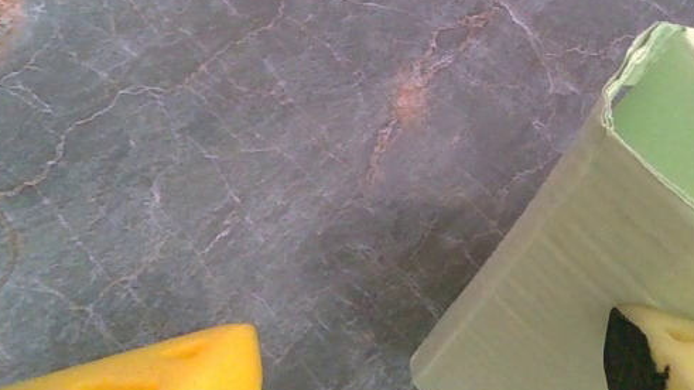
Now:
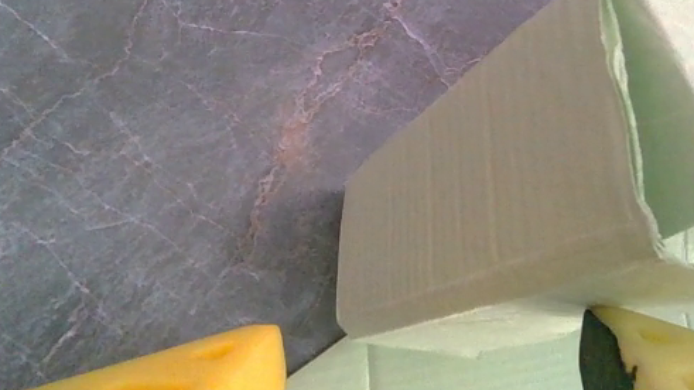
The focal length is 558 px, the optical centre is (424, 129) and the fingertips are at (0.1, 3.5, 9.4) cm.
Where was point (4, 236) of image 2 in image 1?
[181, 147]
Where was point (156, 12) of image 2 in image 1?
out of view
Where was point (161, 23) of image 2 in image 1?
out of view
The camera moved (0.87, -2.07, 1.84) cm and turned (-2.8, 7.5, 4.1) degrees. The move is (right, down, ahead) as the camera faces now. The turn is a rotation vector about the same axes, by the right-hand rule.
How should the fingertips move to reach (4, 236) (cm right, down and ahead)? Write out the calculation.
Match in image 1: (181, 147)
Lens distortion: small
Without the rotation = (181, 147) rotated by (2.8, -7.5, -4.1) degrees = (90, 141)
Shift in y = 141 - 236 = -95 px
Pixels from centre = 141 - 129 = 12 px
Depth = (focal length * move down - pixels from centre * move ahead) / shift = (558 * (-2.07) - 12 * 1.84) / (-95) = (-1155.06 - 22.08) / (-95) = -1177.14 / (-95) = 12.4 cm
Right of the camera = (x - centre x) * depth / focal length = (4 - 424) * 12.4 / 558 = -9.3 cm
Down from the camera = (y - centre y) * depth / focal length = (236 - 129) * 12.4 / 558 = 2.4 cm
Offset = (right, down, depth) - fingertips = (-9.3, 2.4, 12.4) - (0.1, 3.5, 9.4) = (-9.4, -1.1, 3.0) cm
Between the fingers? no
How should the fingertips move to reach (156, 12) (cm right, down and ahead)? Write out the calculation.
Match in image 1: out of view, so can't triangulate
Estimated depth ~ 15.4 cm
Right of the camera = (x - centre x) * depth / focal length = (156 - 424) * 15.4 / 558 = -7.4 cm
Down from the camera = (y - centre y) * depth / focal length = (12 - 129) * 15.4 / 558 = -3.2 cm
Offset = (right, down, depth) - fingertips = (-7.4, -3.2, 15.4) - (0.1, 3.5, 9.4) = (-7.5, -6.7, 6.0) cm
Between the fingers? no
